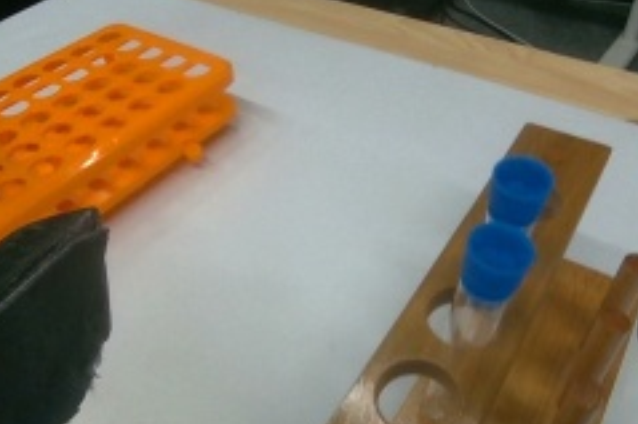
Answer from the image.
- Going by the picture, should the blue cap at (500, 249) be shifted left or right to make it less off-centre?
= left
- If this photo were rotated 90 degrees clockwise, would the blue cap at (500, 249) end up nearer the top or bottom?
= bottom
